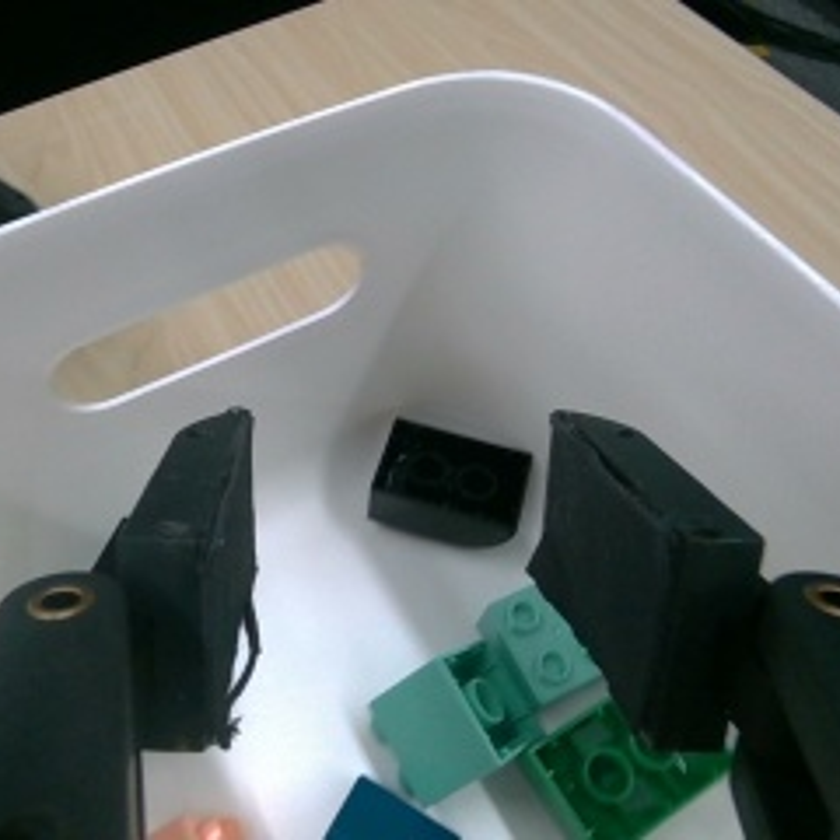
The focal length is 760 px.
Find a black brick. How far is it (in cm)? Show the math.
Position in the image: (453, 477)
Endpoints: (379, 468), (521, 507)
Size in the image = sqrt((521 - 379)**2 + (507 - 468)**2) = 147 px
Actual size ~ 4.6 cm
Distance = focal length * actual size / size in the image = 760 * 4.6 / 147 = 23.8 cm
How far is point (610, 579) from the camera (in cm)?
8.3
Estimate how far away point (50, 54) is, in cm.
51.0
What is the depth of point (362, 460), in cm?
26.7
